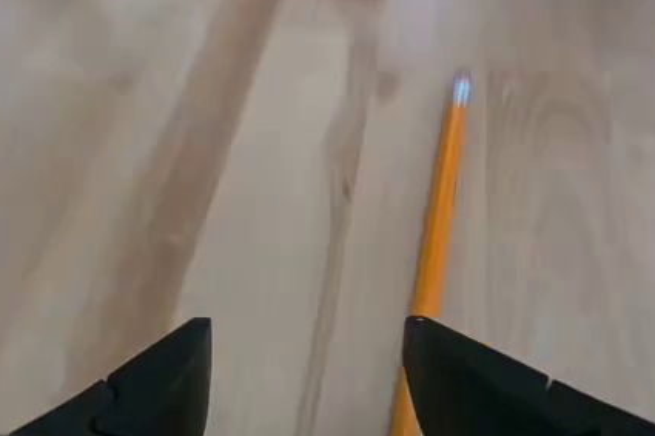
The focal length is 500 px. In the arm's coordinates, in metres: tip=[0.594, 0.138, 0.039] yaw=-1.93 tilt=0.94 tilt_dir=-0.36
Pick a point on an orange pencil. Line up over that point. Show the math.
Orange pencil: pixel (426, 296)
Where the gripper would land: (297, 389)
Gap right in the picture ≈ 0.040 m
Gap up in the picture ≈ 0.029 m
Picture right, in the arm's axes = (cos(yaw), sin(yaw)) = (cos(-1.93), sin(-1.93)) = (-0.352, -0.936)
Picture up, in the arm's axes = (-sin(yaw), cos(yaw)) = (0.936, -0.352)
Move = gap right × picture right + gap up × picture up = 0.040 × (-0.352, -0.936) + 0.029 × (0.936, -0.352) = (0.013, -0.048) m
Target = tip + move = (0.594, 0.138) + (0.013, -0.048) = (0.607, 0.090) m
Distance to move = √(0.013² + (-0.048)²) = 0.050 m
Already lined up (within 0.02 m)? 0.050 ≥ 0.02, so no
